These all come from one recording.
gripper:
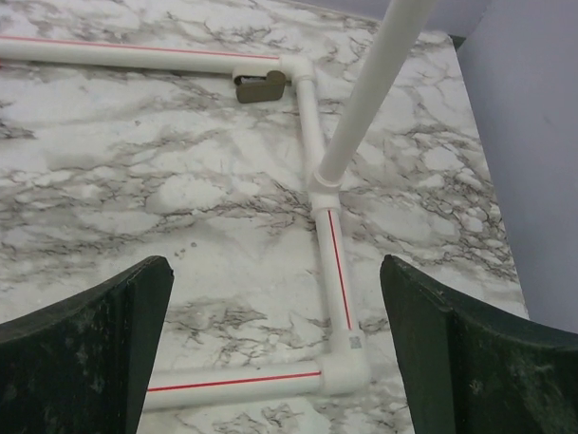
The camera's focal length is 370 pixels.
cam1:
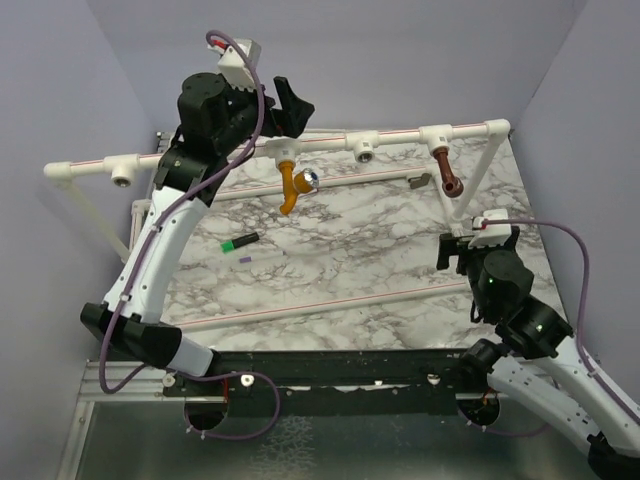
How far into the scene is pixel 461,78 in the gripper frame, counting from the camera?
23.1 inches
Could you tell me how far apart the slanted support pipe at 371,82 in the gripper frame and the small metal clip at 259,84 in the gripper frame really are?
8.8 inches
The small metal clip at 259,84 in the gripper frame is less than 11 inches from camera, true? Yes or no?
No
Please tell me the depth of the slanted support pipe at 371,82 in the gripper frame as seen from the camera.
10.5 inches
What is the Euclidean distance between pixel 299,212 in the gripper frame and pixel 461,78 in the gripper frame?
15.0 inches
